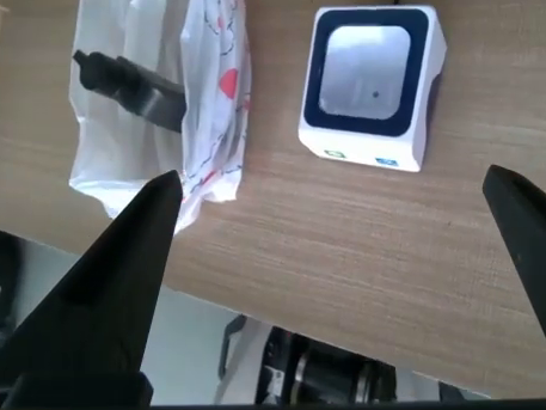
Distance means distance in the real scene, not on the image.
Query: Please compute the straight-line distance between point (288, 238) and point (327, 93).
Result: Approximately 13.8 cm
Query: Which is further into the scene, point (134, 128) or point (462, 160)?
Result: Point (134, 128)
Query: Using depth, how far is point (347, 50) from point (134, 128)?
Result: Approximately 26.9 cm
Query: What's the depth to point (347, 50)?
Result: Approximately 29.5 cm
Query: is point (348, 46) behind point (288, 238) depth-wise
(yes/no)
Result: No
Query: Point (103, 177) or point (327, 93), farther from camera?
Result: Point (103, 177)
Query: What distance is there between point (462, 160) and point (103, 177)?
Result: Approximately 33.0 cm
